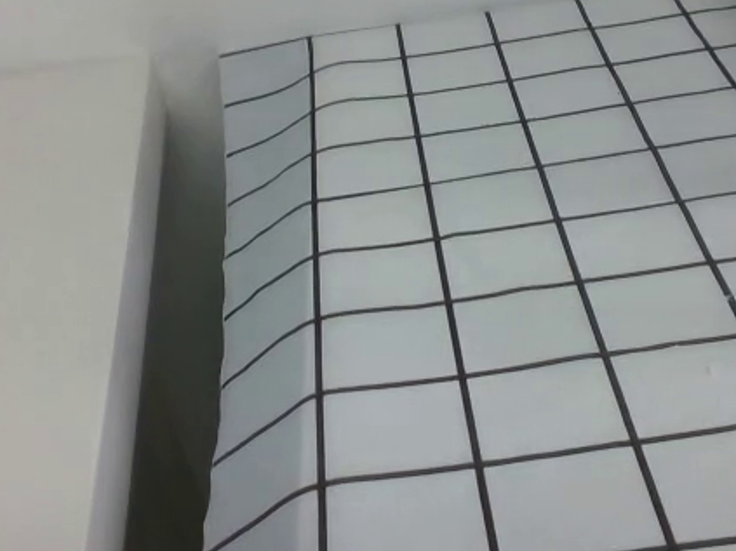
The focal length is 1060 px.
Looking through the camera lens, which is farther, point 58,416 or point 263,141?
point 263,141

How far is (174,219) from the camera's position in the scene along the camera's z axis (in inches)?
26.55

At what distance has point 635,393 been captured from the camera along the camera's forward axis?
1.190 feet

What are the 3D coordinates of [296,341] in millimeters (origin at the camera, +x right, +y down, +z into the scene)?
(-28, 26, 412)

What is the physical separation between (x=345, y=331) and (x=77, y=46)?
29.3 cm

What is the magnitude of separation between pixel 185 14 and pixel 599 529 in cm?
39.8

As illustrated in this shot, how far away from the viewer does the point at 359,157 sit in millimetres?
508

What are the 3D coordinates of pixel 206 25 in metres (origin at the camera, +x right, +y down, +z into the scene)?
(-0.090, -0.141, 0.606)

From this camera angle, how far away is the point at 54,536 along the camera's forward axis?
350 millimetres

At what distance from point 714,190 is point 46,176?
316 mm

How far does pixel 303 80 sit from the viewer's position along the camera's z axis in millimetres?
578

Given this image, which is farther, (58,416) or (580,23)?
(580,23)

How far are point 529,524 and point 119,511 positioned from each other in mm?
143

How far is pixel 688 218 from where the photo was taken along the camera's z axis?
435mm

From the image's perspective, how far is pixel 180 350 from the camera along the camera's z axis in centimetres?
67.5

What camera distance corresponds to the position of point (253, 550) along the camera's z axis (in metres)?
0.338

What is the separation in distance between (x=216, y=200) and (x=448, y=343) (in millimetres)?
310

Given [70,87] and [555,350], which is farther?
[70,87]

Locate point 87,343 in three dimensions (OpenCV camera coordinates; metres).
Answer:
(-0.110, 0.027, 0.426)

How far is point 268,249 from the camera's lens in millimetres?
466

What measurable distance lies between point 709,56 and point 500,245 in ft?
0.603
